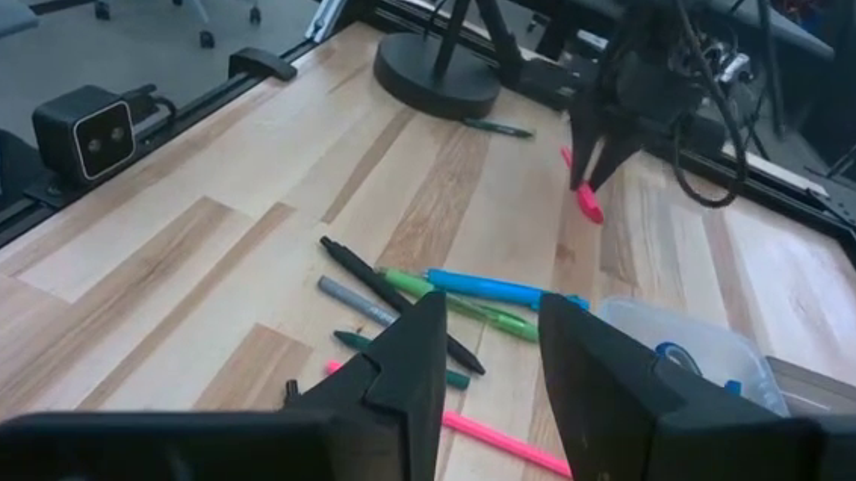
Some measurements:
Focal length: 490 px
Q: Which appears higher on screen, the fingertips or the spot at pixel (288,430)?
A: The fingertips are higher in the photo.
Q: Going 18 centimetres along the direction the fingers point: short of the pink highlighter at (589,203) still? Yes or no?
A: yes
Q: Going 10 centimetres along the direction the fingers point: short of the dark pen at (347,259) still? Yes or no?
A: yes
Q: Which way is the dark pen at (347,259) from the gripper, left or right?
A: Left.
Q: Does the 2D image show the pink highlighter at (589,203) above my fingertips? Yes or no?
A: Yes.
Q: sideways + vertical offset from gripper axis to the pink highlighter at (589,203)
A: Move the gripper 13.4 centimetres to the right and 9.8 centimetres down.
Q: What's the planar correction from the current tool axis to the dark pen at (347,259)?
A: The alignment correction needed for the dark pen at (347,259) in gripper coordinates is 8.0 centimetres to the left and 8.5 centimetres down.
